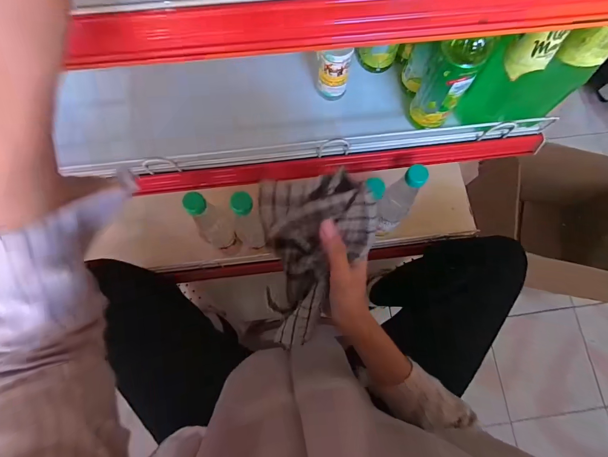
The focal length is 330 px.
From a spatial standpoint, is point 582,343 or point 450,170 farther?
point 582,343

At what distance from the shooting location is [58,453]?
203 millimetres

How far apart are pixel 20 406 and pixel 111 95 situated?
0.396m

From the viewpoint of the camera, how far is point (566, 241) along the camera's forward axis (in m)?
1.018

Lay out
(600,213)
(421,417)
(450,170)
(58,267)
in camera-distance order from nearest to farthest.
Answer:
(58,267), (421,417), (450,170), (600,213)

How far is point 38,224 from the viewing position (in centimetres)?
18.8

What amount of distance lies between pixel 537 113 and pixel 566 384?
36.56 inches

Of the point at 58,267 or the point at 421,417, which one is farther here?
the point at 421,417

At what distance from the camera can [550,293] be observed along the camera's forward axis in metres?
1.092

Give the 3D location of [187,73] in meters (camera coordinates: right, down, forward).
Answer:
(-0.178, -0.237, 0.512)

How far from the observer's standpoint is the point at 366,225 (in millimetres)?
309

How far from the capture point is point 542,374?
1.004 m

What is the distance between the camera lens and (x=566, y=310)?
106.7cm

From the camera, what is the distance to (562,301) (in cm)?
106.9

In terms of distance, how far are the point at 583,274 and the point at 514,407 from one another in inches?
17.40

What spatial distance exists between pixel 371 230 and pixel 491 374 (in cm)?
97.7

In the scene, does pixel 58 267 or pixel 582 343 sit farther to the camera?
pixel 582 343

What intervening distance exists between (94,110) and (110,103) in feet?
0.078

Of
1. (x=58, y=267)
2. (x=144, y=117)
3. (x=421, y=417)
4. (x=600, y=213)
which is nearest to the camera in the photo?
(x=58, y=267)

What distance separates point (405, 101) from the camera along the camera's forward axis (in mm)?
513

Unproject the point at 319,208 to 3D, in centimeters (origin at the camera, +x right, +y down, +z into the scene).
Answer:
(1.3, -1.8, 29.7)

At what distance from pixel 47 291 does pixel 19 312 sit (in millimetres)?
20

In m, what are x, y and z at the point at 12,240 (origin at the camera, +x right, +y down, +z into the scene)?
(-0.158, 0.006, 0.182)
